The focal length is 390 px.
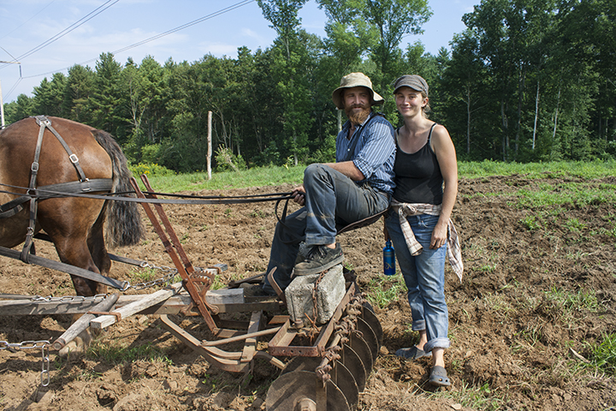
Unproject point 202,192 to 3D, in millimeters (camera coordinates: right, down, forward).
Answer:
(-3149, -395, 11492)

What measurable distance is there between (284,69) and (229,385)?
119 ft

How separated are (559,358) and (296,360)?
2.09 metres

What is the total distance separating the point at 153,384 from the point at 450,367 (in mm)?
2390

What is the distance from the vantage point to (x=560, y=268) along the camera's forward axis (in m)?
4.29

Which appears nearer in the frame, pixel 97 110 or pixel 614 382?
pixel 614 382

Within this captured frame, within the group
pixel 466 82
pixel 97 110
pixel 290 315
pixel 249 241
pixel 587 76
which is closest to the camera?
pixel 290 315

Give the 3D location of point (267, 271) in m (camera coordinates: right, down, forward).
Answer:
(-0.36, 0.58, 3.38)

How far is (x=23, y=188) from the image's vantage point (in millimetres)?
3484

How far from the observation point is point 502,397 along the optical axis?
8.83ft

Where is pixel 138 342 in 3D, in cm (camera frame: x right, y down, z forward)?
(-167, 135, 379)

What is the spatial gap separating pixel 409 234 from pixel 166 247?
192cm

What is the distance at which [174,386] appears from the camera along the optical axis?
307cm

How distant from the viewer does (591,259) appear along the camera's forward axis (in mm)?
4371

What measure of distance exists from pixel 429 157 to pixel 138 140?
50.0m

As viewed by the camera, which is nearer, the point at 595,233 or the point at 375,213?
the point at 375,213

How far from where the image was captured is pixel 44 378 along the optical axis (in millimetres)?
3002

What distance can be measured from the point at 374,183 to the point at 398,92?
71cm

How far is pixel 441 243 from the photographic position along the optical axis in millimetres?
2842

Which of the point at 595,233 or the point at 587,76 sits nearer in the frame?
the point at 595,233

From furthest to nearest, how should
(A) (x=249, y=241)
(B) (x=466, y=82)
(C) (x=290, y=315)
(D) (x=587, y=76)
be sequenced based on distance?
(B) (x=466, y=82)
(D) (x=587, y=76)
(A) (x=249, y=241)
(C) (x=290, y=315)

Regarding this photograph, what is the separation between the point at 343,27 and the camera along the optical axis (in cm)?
3083

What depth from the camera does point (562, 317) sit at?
3.39 m
